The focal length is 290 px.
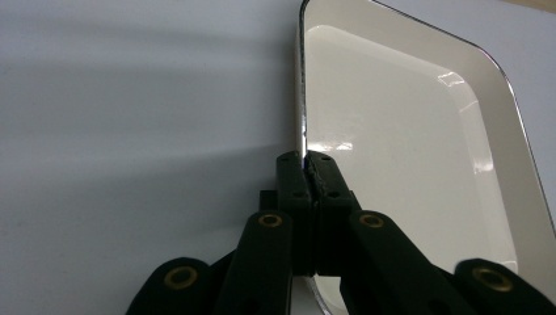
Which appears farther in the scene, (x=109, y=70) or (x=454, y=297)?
(x=109, y=70)

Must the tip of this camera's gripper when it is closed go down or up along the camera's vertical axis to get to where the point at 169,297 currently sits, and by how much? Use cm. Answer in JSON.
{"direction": "down", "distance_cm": 1.8}

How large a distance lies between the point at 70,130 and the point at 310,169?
3.34 inches

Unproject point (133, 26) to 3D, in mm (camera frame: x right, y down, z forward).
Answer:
(-60, -54, 118)

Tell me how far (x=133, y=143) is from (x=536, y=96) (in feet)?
1.001

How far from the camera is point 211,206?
4.36 inches

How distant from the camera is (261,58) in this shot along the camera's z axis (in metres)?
0.139

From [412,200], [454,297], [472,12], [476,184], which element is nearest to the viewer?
[454,297]

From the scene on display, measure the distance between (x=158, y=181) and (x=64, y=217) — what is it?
0.030m

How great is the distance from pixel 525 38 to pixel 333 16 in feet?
0.690

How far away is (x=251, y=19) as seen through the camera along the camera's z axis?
0.142 metres

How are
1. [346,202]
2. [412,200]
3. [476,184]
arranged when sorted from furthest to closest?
[476,184]
[412,200]
[346,202]

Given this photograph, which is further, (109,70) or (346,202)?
(109,70)

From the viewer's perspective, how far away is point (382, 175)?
0.523 ft

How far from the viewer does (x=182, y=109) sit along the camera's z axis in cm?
11.7

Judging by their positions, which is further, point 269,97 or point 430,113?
point 430,113

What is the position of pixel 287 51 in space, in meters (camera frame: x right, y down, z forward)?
(0.005, -0.055, 0.147)

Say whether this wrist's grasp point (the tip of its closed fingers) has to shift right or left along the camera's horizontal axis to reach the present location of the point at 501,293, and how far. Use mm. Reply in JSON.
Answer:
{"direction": "right", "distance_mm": 32}

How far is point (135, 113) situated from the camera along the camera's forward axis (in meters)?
0.109

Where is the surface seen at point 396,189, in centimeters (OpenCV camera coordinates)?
(6.7, 1.8, 16.1)

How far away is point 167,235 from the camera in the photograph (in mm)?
102

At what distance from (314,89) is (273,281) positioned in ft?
0.403

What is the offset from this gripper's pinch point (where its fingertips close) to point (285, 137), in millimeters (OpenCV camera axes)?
(-7, -16, 9)

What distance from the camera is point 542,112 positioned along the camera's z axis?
9.19 inches

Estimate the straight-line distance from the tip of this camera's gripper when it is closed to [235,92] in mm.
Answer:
49

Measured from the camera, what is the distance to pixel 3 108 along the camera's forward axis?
0.306ft

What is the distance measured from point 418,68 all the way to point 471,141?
0.063 m
